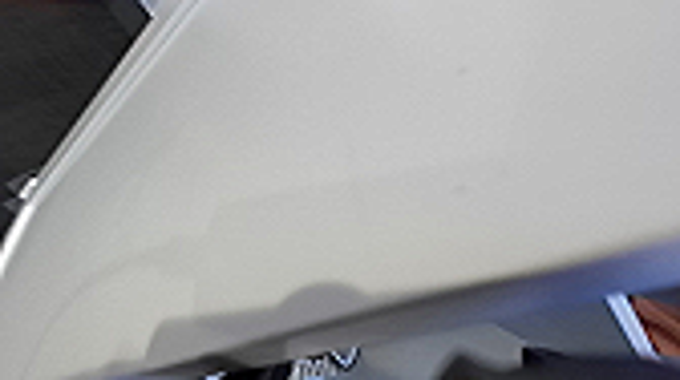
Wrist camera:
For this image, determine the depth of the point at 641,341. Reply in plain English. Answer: The camera's distance to the point at 641,341 comes out to 17.2 inches.
